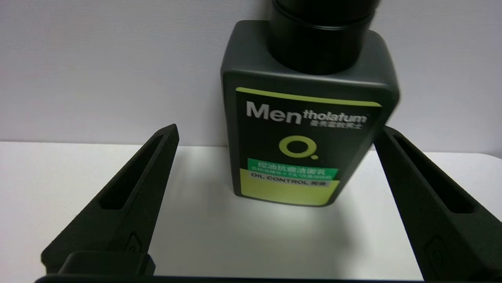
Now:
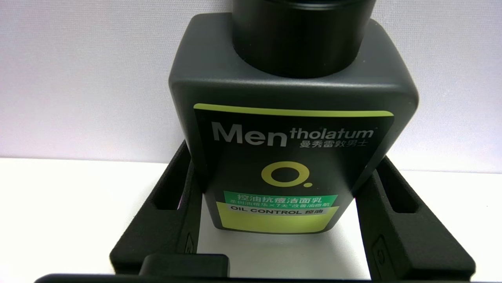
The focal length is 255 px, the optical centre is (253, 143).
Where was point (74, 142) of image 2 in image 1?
[89, 128]
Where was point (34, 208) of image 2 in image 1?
[58, 183]
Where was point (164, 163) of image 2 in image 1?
hidden
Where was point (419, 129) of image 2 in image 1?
hidden
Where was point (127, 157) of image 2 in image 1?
[135, 141]
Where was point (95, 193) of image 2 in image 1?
[109, 171]
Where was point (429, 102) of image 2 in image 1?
hidden
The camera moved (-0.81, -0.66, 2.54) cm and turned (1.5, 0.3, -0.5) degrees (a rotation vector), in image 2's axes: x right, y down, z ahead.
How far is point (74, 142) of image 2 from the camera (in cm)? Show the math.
In image 1: (89, 128)
Lens distortion: small
Without the rotation = (89, 128) rotated by (-1.5, -0.3, 0.5) degrees = (87, 133)
Shift in x = 87 - 74 = 13 px
Pixels from centre = 87 - 253 = -166 px
Depth = (focal length * move right - pixels from centre * move ahead) / shift = (255 * (-0.81) - (-166) * 2.54) / 13 = (-206.55 - (-421.64)) / 13 = 215.09 / 13 = 16.5 cm
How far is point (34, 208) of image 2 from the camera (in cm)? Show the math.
In image 1: (58, 183)
Lens distortion: small
Without the rotation = (58, 183) rotated by (-1.5, -0.3, 0.5) degrees = (55, 188)
Shift in x = 55 - 34 = 21 px
Pixels from centre = 55 - 253 = -198 px
Depth = (focal length * move right - pixels from centre * move ahead) / shift = (255 * (-0.81) - (-198) * 2.54) / 21 = (-206.55 - (-502.92)) / 21 = 296.37 / 21 = 14.1 cm
